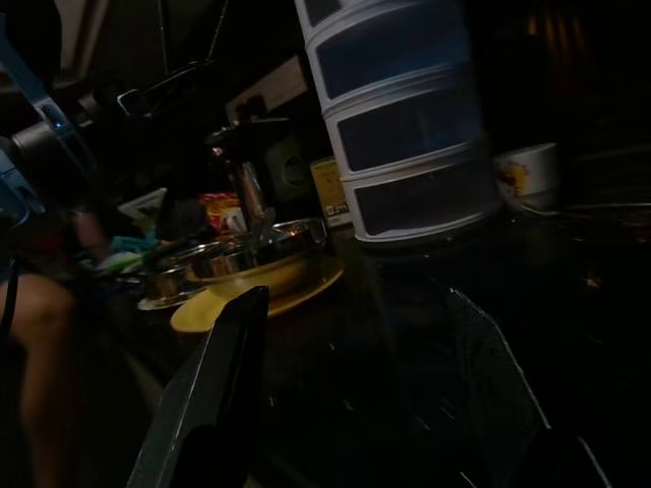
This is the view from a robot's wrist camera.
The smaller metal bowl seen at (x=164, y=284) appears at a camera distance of 62.2 cm.
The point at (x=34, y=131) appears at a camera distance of 22.7 cm.
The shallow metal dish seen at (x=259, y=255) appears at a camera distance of 42.9 cm.
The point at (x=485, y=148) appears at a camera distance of 57.4 cm.
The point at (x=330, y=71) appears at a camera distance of 57.7 cm.
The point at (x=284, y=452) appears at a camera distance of 22.6 cm.
